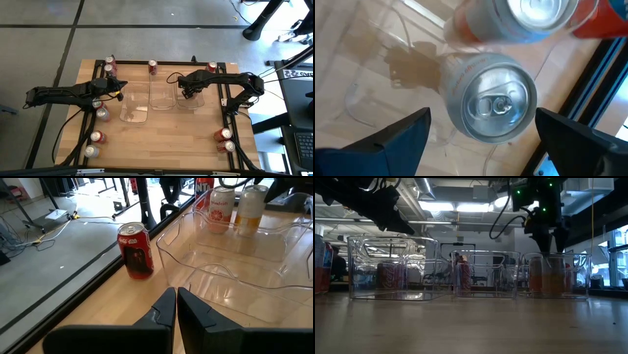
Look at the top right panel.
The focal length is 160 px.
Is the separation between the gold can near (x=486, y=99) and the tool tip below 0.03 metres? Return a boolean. true
